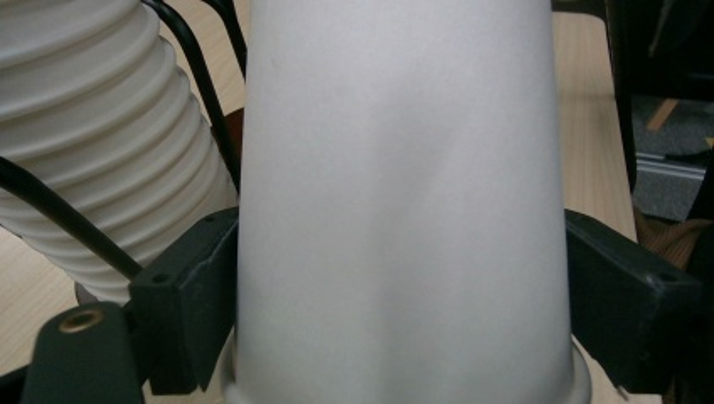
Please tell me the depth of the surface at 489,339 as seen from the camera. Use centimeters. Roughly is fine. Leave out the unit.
6
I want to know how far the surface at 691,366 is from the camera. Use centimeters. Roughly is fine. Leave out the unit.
6
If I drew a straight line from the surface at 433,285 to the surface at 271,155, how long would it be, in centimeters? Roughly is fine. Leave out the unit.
4
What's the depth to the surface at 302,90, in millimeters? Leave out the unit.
60
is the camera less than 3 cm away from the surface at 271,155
No.
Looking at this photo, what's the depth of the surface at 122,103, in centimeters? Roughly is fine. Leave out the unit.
12
